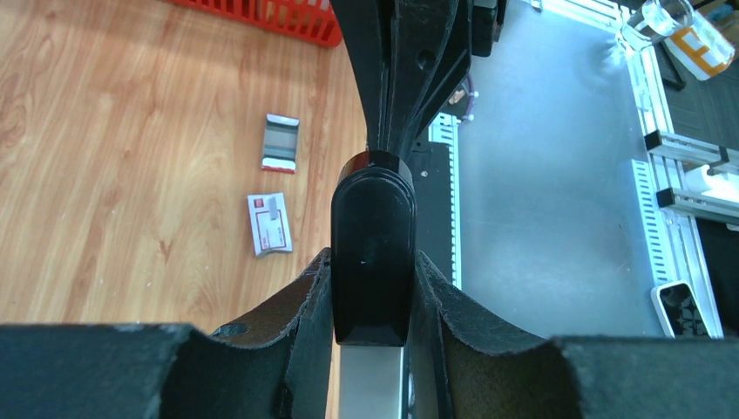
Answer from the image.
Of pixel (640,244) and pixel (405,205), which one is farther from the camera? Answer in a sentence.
Pixel (640,244) is further.

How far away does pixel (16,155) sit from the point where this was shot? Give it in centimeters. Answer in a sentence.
I'd estimate 36.1 cm.

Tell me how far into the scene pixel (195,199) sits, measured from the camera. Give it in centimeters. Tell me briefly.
Somewhere near 40.3 cm.

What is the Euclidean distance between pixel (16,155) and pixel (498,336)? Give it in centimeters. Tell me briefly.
Just about 47.9 cm.

